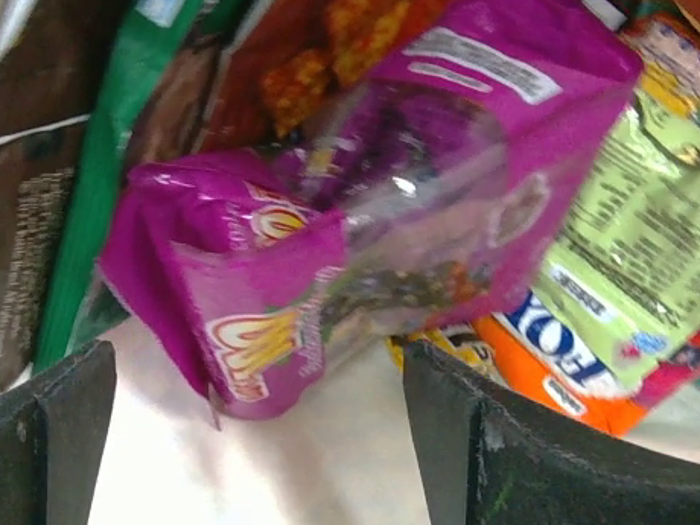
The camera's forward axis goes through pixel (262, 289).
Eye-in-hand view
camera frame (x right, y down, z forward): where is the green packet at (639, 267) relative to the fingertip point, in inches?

(5.7, -1.0, 3.0)

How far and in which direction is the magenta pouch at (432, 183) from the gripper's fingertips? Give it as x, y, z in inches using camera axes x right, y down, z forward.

(2.0, -1.8, 0.9)

